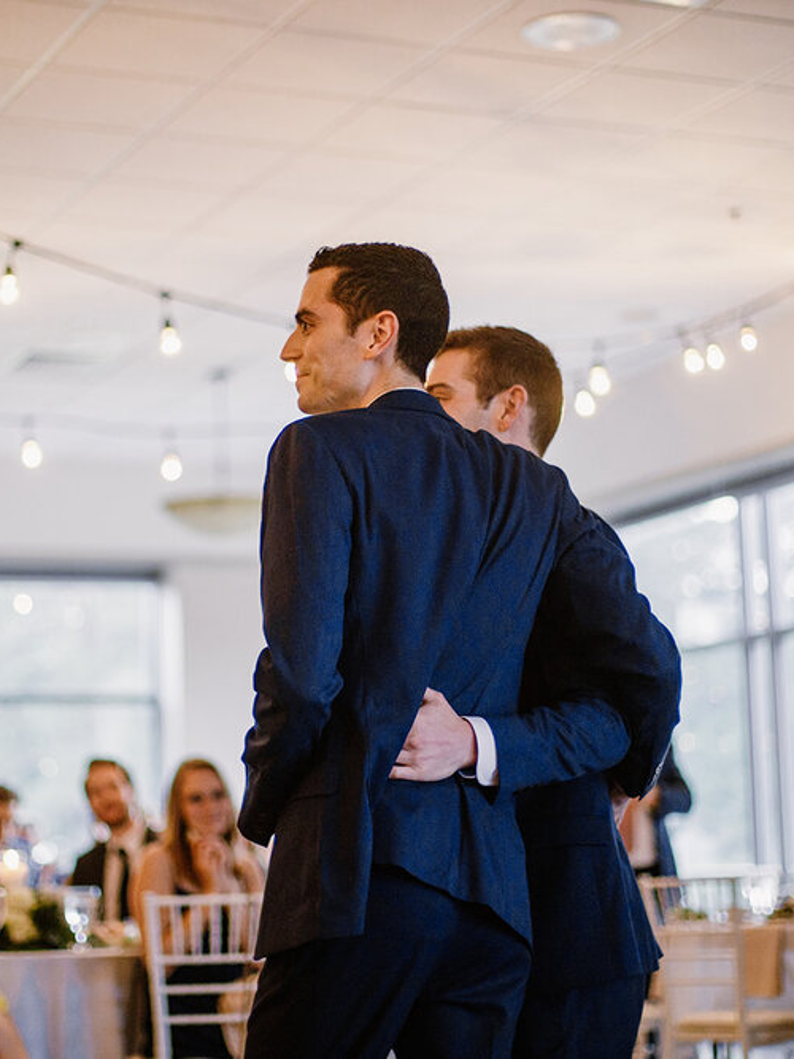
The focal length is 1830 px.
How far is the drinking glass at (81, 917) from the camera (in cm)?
553.9
